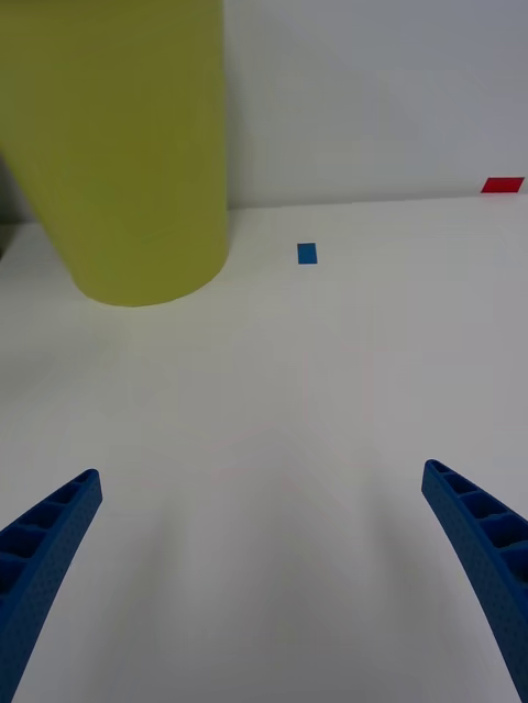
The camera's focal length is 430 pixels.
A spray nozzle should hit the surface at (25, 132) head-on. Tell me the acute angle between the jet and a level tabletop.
7 deg
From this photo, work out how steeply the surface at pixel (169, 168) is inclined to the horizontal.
85 deg
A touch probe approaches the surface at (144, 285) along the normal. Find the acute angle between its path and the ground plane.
2 deg
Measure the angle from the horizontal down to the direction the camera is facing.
46 deg
